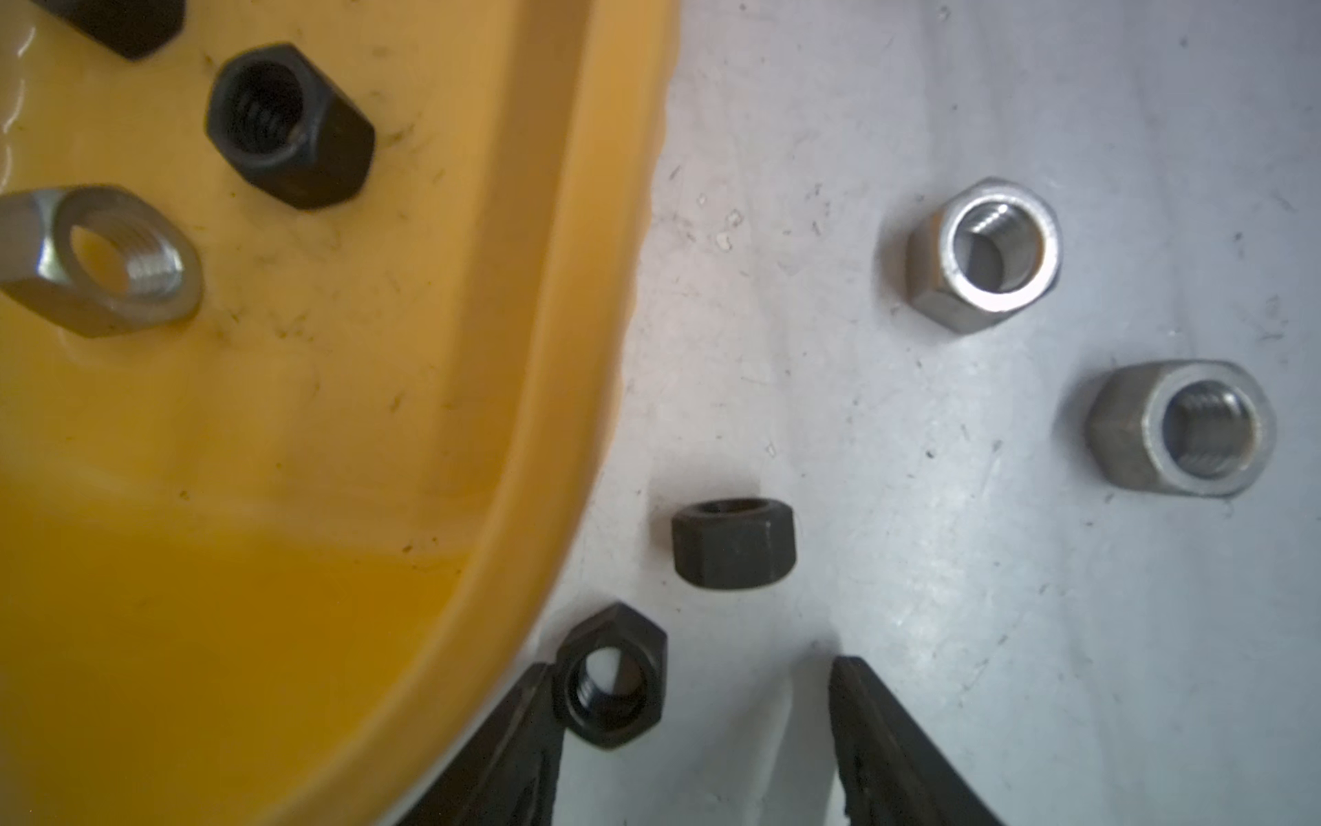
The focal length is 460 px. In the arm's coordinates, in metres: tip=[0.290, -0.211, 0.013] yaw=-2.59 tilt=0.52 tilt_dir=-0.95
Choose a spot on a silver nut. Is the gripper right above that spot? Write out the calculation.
Silver nut: at (984, 250)
Where the gripper would land: (677, 675)
Error right in the image ≈ 0.061 m
Error up in the image ≈ 0.081 m
Image right, in the arm's axes = (cos(yaw), sin(yaw)) = (cos(-2.59), sin(-2.59)) = (-0.852, -0.524)
Image up, in the arm's axes = (-sin(yaw), cos(yaw)) = (0.524, -0.852)
Move = error right · image right + error up · image up = 0.061 · (-0.852, -0.524) + 0.081 · (0.524, -0.852) = (-0.010, -0.101) m
Target = tip + move = (0.290, -0.211) + (-0.010, -0.101) = (0.280, -0.312) m
Length of the move = √((-0.010)² + (-0.101)²) = 0.101 m
Lined up (within 0.02 m)? 0.101 ≥ 0.02, so no
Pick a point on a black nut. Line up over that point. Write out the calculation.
Black nut: at (300, 167)
Where the gripper would land: (677, 675)
Error right in the image ≈ -0.068 m
Error up in the image ≈ 0.092 m
Image right, in the arm's axes = (cos(yaw), sin(yaw)) = (cos(-2.59), sin(-2.59)) = (-0.852, -0.524)
Image up, in the arm's axes = (-sin(yaw), cos(yaw)) = (0.524, -0.852)
Move = error right · image right + error up · image up = -0.068 · (-0.852, -0.524) + 0.092 · (0.524, -0.852) = (0.106, -0.043) m
Target = tip + move = (0.290, -0.211) + (0.106, -0.043) = (0.396, -0.254) m
Length of the move = √(0.106² + (-0.043)²) = 0.114 m
Lined up already (within 0.02 m)? 0.114 ≥ 0.02, so no
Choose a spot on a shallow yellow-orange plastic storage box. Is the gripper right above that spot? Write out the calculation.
Shallow yellow-orange plastic storage box: at (296, 480)
Where the gripper would land: (677, 675)
Error right in the image ≈ -0.077 m
Error up in the image ≈ 0.038 m
Image right, in the arm's axes = (cos(yaw), sin(yaw)) = (cos(-2.59), sin(-2.59)) = (-0.852, -0.524)
Image up, in the arm's axes = (-sin(yaw), cos(yaw)) = (0.524, -0.852)
Move = error right · image right + error up · image up = -0.077 · (-0.852, -0.524) + 0.038 · (0.524, -0.852) = (0.086, 0.008) m
Target = tip + move = (0.290, -0.211) + (0.086, 0.008) = (0.376, -0.203) m
Length of the move = √(0.086² + 0.008²) = 0.086 m
Lined up (within 0.02 m)? 0.086 ≥ 0.02, so no
